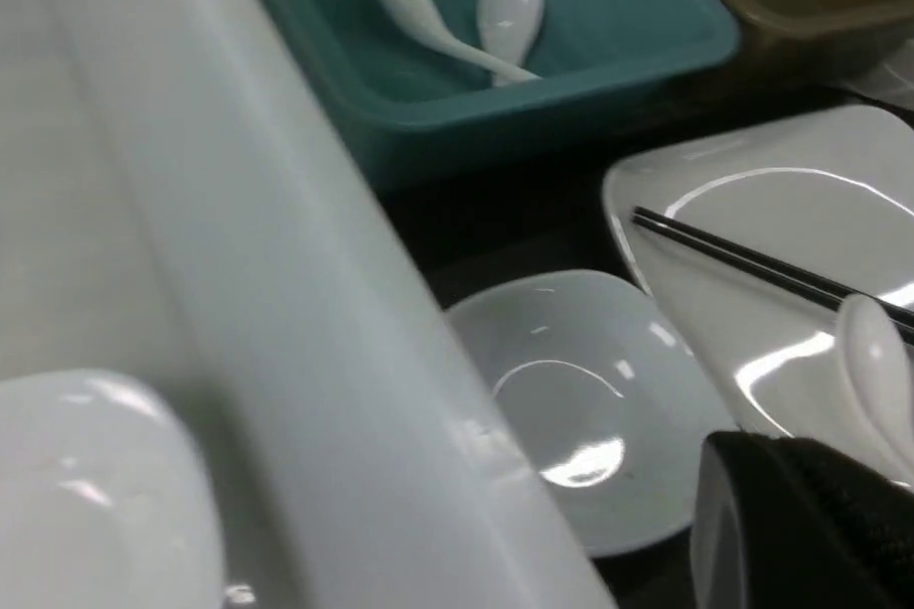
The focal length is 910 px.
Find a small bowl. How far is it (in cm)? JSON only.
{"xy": [607, 399], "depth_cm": 41.1}
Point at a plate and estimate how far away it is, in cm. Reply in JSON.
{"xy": [821, 187], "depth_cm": 52.8}
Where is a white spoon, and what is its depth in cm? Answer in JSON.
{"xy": [871, 345], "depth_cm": 43.4}
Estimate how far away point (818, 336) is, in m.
0.46
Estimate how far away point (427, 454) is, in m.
0.24
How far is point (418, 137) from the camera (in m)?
0.40
